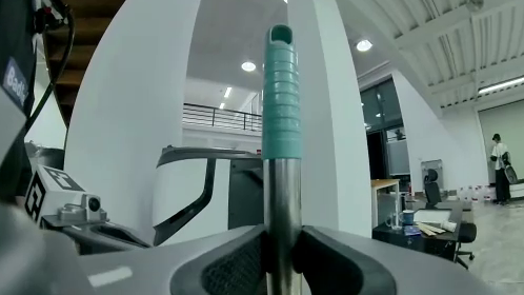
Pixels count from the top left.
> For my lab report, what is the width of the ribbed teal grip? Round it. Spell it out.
Two centimetres.
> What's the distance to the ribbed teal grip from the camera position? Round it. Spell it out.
Ten centimetres.
